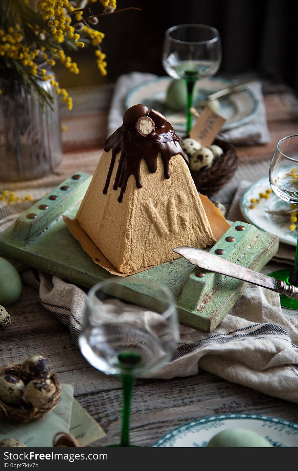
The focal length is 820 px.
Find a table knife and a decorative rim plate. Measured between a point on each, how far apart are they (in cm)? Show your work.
Table knife: pixel (226, 91), depth ≈ 134.3 cm
Decorative rim plate: pixel (206, 85), depth ≈ 139.4 cm
Difference across the image ≈ 3.5 cm
Depth difference = 139.4 - 134.3 = 5.1 cm
Total distance = √(difference across the image² + depth difference²) = √(3.5² + 5.1²) = 6.2 cm
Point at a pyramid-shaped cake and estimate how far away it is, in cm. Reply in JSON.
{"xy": [146, 196], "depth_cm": 86.2}
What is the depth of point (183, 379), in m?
0.805
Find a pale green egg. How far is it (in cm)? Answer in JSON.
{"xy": [238, 439], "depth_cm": 68.6}
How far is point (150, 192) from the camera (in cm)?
86.3
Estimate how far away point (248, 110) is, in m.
1.313
